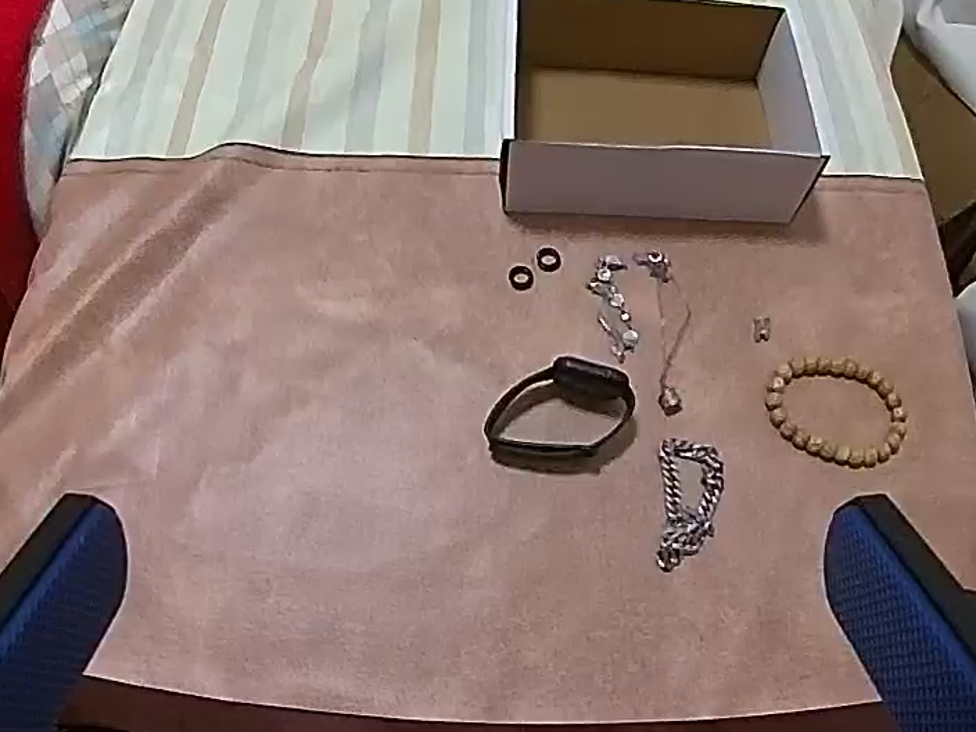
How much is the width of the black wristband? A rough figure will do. Side to side, the width of the black wristband is about 2 inches.
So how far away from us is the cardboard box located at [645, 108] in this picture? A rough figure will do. The cardboard box located at [645, 108] is at a depth of 21 inches.
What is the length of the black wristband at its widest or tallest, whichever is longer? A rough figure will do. At full length, the black wristband measures close to 3 inches.
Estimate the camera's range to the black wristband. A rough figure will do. The black wristband sits 17 inches from the camera.
